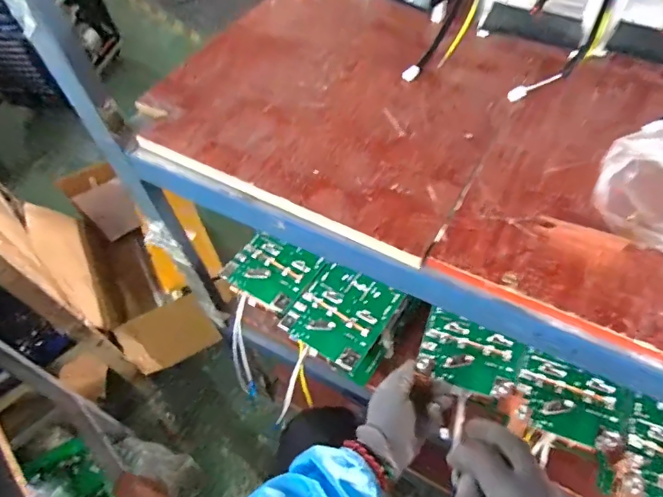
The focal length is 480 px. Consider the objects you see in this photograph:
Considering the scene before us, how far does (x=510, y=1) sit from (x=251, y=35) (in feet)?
1.024

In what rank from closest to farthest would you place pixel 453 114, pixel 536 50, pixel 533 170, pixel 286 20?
pixel 533 170, pixel 453 114, pixel 536 50, pixel 286 20

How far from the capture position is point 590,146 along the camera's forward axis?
44.2cm

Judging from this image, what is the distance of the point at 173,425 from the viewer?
1344 mm

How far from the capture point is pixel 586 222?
1.263 ft

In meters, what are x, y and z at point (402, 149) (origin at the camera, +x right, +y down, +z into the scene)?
(0.071, -0.098, 0.466)

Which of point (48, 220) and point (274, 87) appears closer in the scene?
point (274, 87)

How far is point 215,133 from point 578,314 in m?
0.382

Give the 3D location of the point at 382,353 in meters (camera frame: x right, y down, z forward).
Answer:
(0.080, 0.161, 0.728)

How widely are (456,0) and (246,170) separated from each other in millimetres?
336

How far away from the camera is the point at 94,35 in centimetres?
223.3

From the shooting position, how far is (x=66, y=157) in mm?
2093

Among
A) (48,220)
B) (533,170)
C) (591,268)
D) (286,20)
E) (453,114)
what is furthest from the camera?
(48,220)

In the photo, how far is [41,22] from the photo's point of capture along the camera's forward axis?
0.406 metres

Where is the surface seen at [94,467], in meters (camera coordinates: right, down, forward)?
(-0.552, 0.515, 1.164)

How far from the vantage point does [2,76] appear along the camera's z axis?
2132mm

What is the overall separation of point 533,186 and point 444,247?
0.364 feet

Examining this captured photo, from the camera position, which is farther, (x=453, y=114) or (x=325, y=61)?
(x=325, y=61)

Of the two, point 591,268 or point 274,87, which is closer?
point 591,268

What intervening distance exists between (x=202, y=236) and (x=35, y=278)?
0.551 meters

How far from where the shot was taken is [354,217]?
1.381ft

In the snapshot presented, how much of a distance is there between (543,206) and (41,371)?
3.473ft

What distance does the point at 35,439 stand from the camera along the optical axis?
1.097 metres
